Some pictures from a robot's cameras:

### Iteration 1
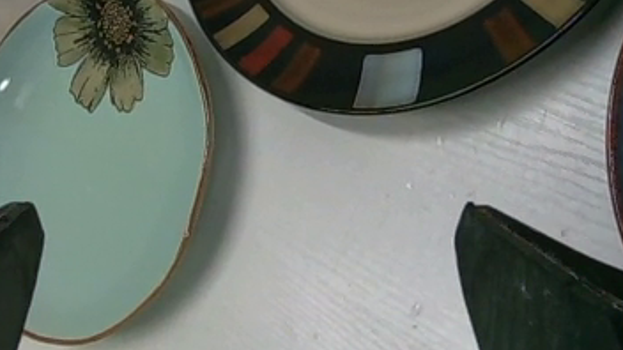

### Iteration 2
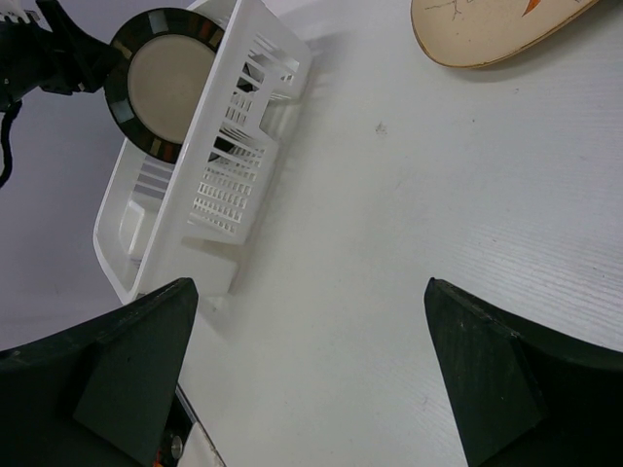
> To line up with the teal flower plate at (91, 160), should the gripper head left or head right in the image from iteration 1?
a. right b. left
b
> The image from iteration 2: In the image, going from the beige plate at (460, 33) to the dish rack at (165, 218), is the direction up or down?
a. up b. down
b
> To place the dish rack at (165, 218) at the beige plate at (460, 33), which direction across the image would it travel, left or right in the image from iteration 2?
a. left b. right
b
